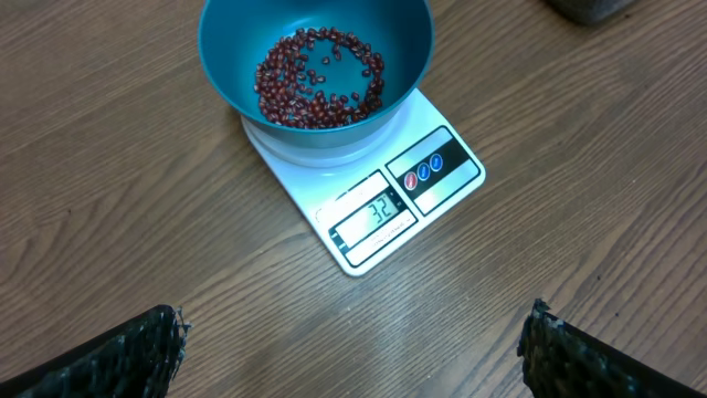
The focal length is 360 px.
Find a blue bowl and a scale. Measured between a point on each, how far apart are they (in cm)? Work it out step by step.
Blue bowl: at (244, 27), depth ≈ 29.3 cm
Scale: at (371, 188), depth ≈ 30.3 cm
Difference in the image plane ≈ 16.9 cm
Depth difference = 30.3 − 29.3 = 1.0 cm
Total distance = √(difference in the image plane² + depth difference²) = √(16.9² + 1.0²) = 16.9 cm
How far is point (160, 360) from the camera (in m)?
0.087
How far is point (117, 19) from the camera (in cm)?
38.1
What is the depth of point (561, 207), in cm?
32.2
